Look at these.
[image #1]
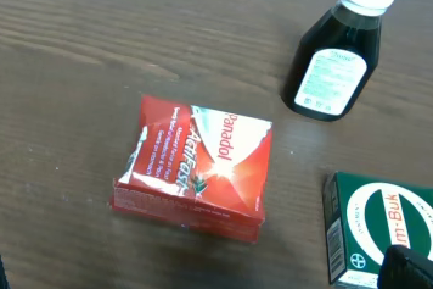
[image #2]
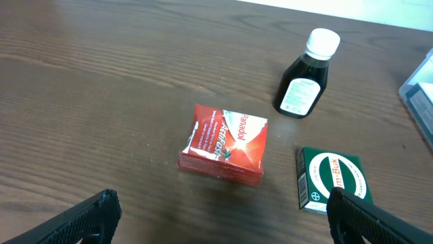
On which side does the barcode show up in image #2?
right
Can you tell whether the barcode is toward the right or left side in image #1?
right
